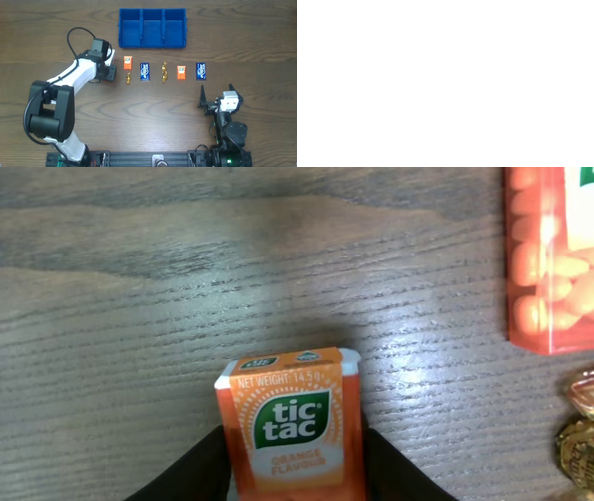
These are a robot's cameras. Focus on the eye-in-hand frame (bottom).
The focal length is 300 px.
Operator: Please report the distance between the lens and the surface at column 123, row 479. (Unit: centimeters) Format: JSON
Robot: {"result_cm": 10.1}
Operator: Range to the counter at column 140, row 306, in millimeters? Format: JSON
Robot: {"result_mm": 89}
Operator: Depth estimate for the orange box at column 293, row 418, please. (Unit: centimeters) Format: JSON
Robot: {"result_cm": 7.9}
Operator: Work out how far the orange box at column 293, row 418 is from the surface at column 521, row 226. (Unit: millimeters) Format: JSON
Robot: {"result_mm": 78}
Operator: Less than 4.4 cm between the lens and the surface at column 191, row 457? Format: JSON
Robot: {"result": false}
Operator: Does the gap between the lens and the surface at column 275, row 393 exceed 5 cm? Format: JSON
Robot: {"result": true}
